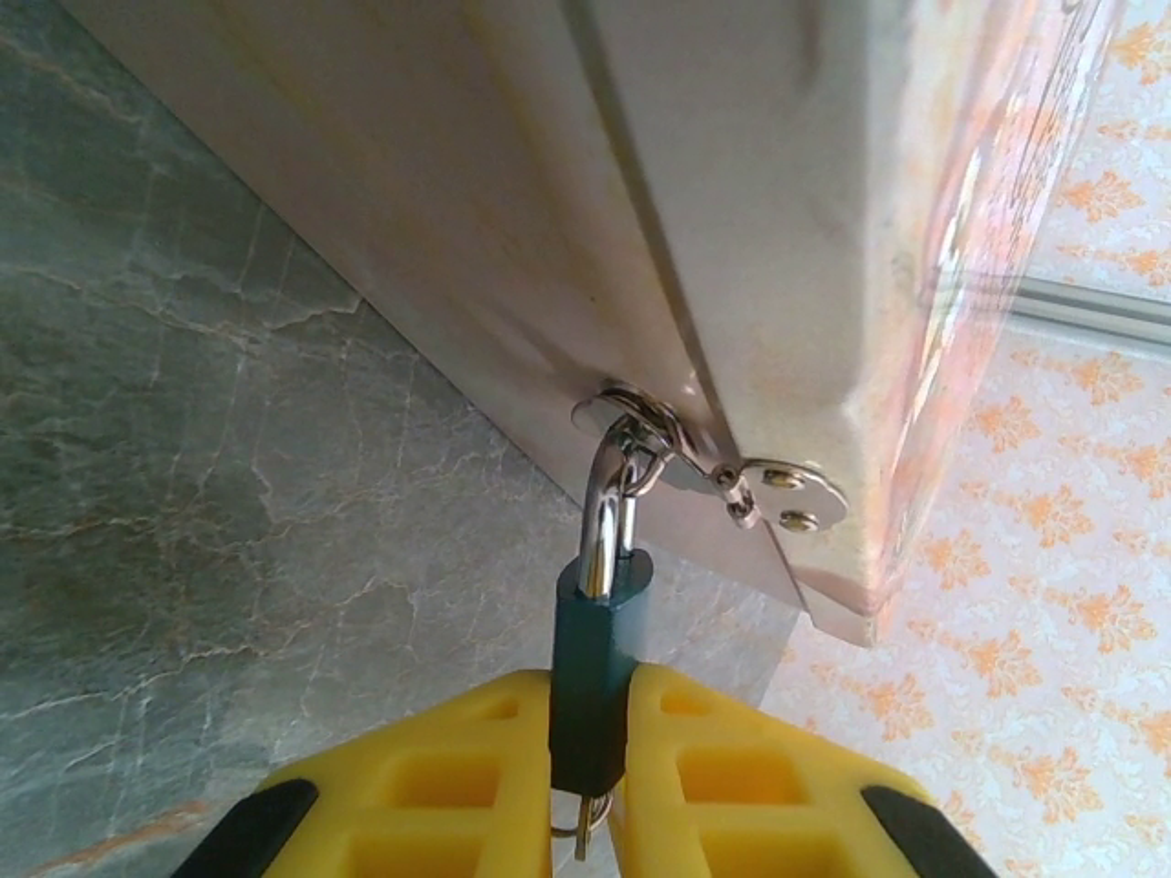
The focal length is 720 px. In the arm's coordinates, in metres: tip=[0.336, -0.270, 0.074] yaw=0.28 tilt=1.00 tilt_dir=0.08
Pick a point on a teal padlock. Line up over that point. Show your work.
Teal padlock: pixel (595, 659)
Spot straight below the gripper: (283, 534)
Offset right in the picture ≈ -0.002 m
Offset up in the picture ≈ 0.014 m, ignoring height (the point only appears below the landing spot because of the viewpoint)
Picture right, in the arm's axes = (cos(yaw), sin(yaw)) = (cos(0.28), sin(0.28)) = (0.961, 0.276)
Picture up, in the arm's axes = (-sin(yaw), cos(yaw)) = (-0.276, 0.961)
Move = offset right * picture right + offset up * picture up = -0.002 * (0.961, 0.276) + 0.014 * (-0.276, 0.961) = (-0.006, 0.013) m
Target = tip + move = (0.336, -0.270) + (-0.006, 0.013) = (0.330, -0.257) m
Length of the move = sqrt((-0.006)^2 + 0.013^2) = 0.014 m
Lined up before moving (within 0.02 m)? 0.014 < 0.02, so yes
